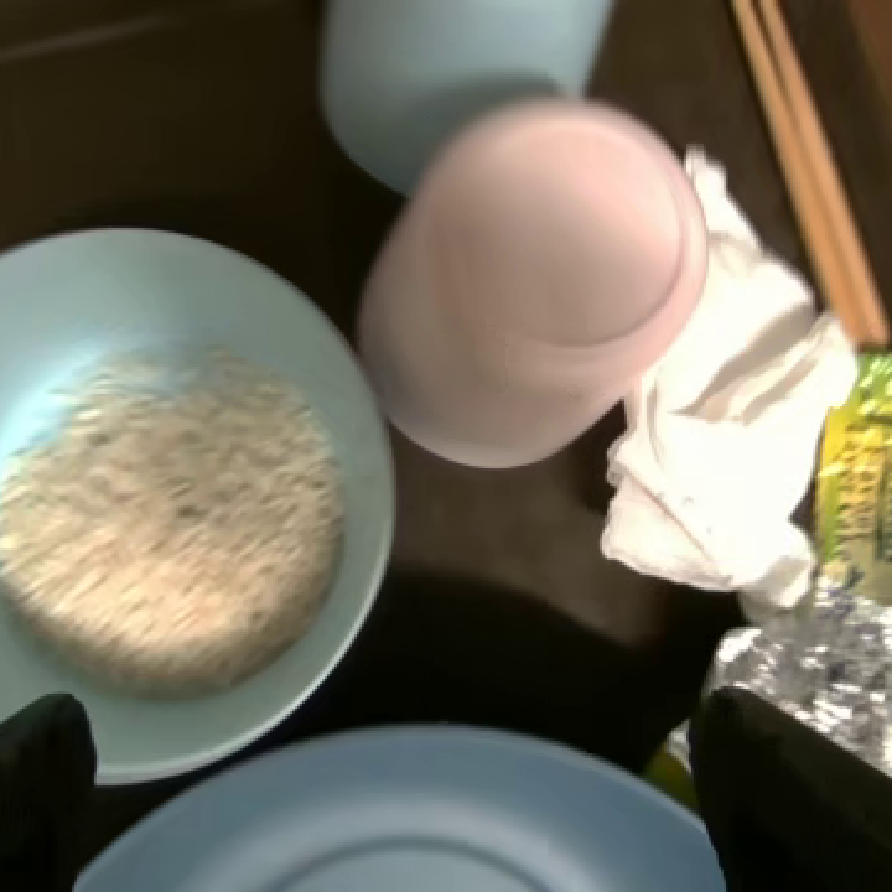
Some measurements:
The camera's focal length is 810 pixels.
1. If you cut the photo in half but wanted to keep the part of the light-blue bowl @ (87, 296), which half would you throw away, right or left?
Right
2. Moving sideways at a steady speed, the black tray @ (18, 120) would exit the picture slowest by heading which way, left or right?
Right
